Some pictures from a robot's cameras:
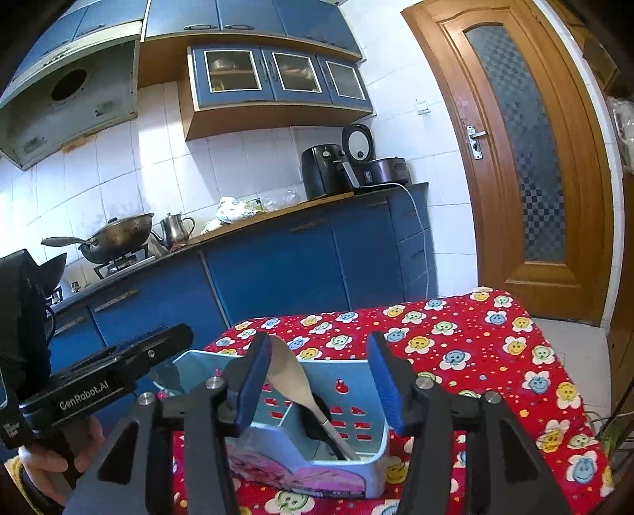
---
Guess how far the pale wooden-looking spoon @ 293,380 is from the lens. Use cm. 16.1
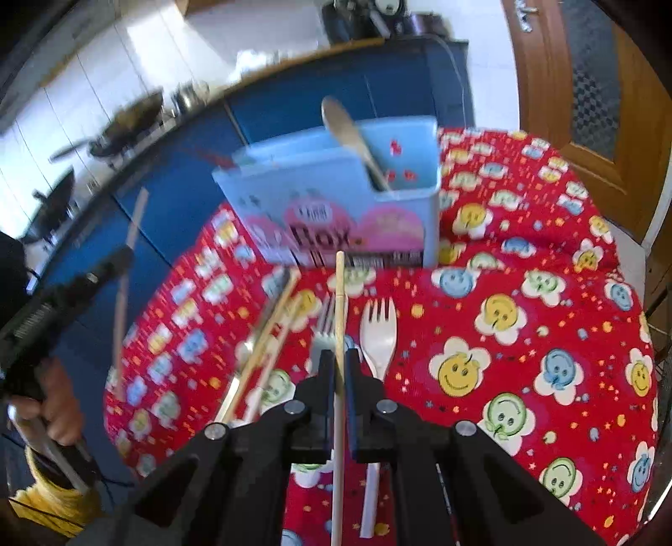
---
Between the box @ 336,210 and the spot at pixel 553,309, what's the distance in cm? 18.0
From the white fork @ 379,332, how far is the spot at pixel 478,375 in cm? 7.3
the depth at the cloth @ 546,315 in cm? 13.9
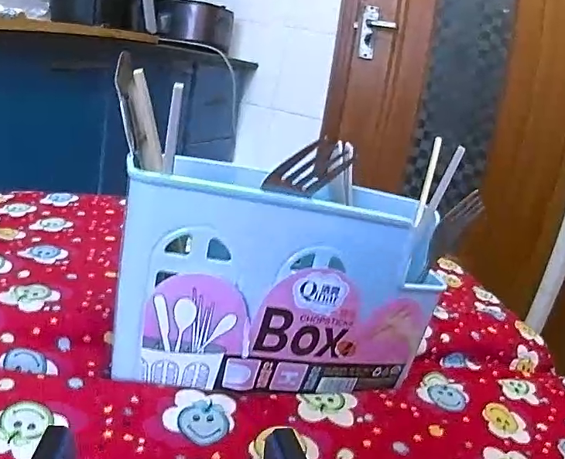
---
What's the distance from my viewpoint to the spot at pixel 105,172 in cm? 97.3
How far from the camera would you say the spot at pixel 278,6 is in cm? 151.7
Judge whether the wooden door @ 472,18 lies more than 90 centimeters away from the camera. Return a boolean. true
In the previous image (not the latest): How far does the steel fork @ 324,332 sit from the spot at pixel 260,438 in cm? 13.3
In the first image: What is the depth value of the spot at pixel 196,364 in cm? 21.2
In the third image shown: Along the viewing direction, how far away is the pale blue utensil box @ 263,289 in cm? 23.3
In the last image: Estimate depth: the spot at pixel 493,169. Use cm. 144.8
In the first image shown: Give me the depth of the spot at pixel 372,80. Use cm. 117.6
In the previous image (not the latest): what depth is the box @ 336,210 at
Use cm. 18.4
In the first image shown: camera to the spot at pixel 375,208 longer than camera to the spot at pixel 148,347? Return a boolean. true
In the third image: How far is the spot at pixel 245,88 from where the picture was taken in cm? 162.1
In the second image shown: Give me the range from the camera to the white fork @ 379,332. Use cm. 17.3
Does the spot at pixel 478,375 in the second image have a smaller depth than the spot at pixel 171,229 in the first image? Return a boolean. true
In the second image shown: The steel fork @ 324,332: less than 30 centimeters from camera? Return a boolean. true
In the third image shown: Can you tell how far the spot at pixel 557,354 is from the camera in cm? 128.6
